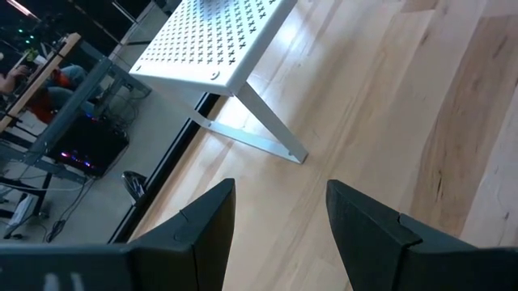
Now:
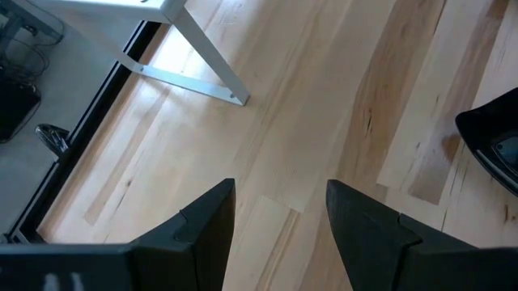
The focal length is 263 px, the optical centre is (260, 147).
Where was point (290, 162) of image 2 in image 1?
hidden
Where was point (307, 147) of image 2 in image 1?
hidden
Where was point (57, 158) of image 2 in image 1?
[134, 202]
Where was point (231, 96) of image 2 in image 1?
[289, 154]
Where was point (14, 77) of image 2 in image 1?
[112, 125]
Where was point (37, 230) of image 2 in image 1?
hidden
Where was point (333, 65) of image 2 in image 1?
[395, 122]
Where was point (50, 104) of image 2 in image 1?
[135, 147]
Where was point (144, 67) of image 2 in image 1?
[211, 123]
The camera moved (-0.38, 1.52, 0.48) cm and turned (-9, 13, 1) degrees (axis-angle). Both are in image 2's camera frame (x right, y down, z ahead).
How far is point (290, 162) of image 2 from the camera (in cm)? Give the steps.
Same point in image 1: hidden, so can't triangulate
Estimated depth ≈ 24.6 cm
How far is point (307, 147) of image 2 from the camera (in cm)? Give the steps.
Same point in image 1: hidden, so can't triangulate
Estimated depth ≈ 24.5 cm
